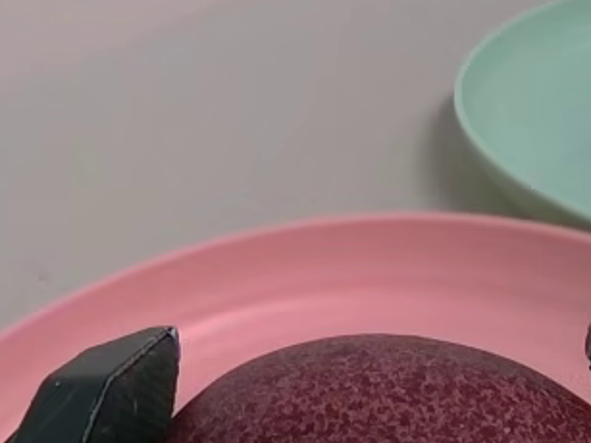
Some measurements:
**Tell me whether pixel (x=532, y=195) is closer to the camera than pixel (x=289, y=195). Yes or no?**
Yes.

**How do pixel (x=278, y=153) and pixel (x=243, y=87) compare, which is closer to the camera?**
Pixel (x=278, y=153).

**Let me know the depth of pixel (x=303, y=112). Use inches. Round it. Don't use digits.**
Eleven inches.

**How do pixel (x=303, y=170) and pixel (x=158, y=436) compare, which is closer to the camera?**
Pixel (x=158, y=436).

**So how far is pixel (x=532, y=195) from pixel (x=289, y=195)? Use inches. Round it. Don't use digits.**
Three inches.

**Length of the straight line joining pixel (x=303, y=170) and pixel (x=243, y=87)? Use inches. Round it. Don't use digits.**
Three inches.

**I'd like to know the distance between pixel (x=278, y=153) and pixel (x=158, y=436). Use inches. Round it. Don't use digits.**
Seven inches.

